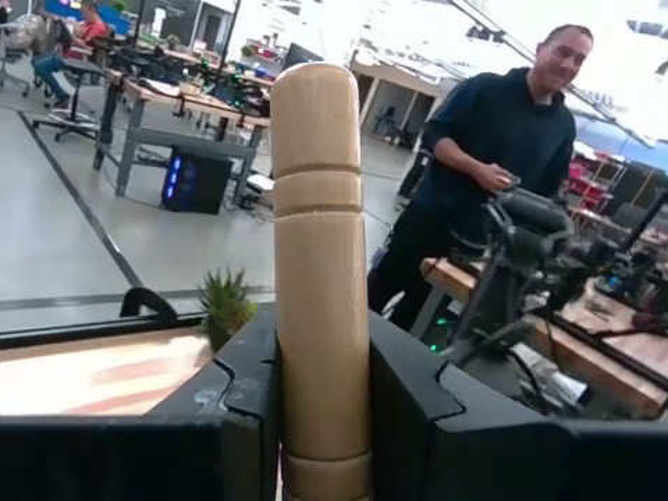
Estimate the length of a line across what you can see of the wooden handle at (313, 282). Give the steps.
True span ≈ 1.7 cm
Edge pixels: (276, 284), (365, 280)
Span in pixels = √((365 - 276)² + (284 - 280)²) = 89 px
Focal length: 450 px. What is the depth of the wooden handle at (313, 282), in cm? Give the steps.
Depth = focal length × true span / span in pixels = 450 × 1.7 / 89 = 8.6 cm
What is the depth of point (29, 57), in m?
4.607
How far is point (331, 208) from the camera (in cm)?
8.5
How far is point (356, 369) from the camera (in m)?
0.084
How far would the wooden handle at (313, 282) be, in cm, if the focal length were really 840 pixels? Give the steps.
Depth = focal length × true span / span in pixels = 840 × 1.7 / 89 = 16.0 cm
